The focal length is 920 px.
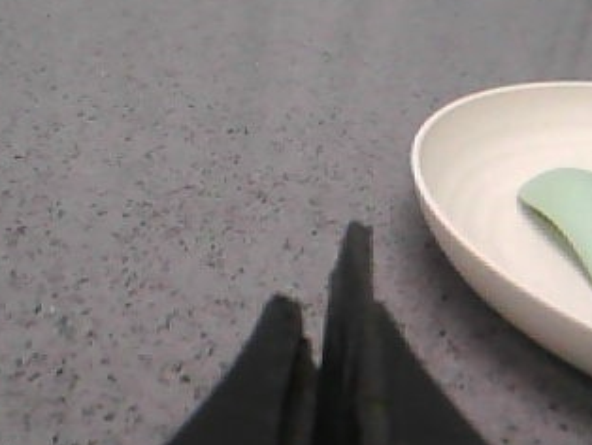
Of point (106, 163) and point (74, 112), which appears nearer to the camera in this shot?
point (106, 163)

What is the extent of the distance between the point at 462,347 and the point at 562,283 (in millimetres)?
55

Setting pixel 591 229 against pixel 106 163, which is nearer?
pixel 591 229

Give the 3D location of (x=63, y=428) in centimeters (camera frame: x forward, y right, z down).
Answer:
(23.1, -5.6, 4.9)

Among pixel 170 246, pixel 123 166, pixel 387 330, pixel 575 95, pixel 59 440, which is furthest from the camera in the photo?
pixel 575 95

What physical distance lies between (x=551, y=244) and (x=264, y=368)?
0.819 feet

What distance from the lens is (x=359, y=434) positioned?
9.1 cm

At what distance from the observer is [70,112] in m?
0.40

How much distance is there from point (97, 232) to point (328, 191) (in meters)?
0.09

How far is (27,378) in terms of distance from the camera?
0.25 meters

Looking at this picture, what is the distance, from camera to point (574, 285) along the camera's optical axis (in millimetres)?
309

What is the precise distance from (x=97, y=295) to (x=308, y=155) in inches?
5.27

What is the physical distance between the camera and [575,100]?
40.4 cm

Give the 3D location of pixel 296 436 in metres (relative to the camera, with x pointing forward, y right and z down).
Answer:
(0.099, 0.000, 0.022)

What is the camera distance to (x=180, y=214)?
0.33 meters

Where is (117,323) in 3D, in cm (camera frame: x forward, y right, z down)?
(27.0, -5.1, 2.9)

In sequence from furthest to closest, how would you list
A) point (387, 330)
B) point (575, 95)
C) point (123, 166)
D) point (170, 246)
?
point (575, 95) > point (123, 166) > point (170, 246) > point (387, 330)

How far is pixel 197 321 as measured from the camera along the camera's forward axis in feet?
0.90

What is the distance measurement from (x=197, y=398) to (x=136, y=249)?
0.255 feet

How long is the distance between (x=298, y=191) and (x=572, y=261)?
105mm

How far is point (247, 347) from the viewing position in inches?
4.32

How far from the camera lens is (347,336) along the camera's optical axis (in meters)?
0.11

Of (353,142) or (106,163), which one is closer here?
(106,163)
